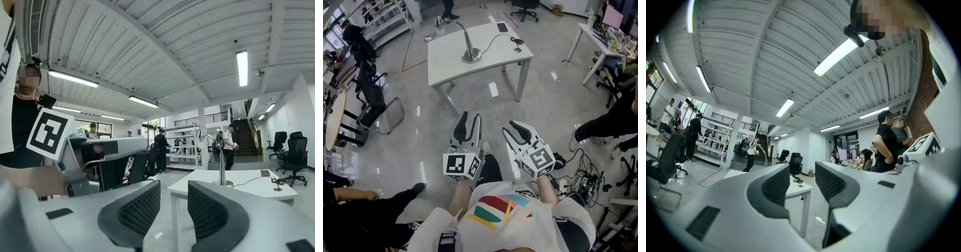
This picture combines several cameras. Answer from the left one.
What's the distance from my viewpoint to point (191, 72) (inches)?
96.5 in
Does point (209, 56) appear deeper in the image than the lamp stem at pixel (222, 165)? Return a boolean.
True
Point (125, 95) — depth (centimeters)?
335.7 cm
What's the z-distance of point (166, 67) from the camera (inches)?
92.7 in
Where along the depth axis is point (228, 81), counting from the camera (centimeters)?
257.5 cm
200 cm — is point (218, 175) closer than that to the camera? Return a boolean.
True
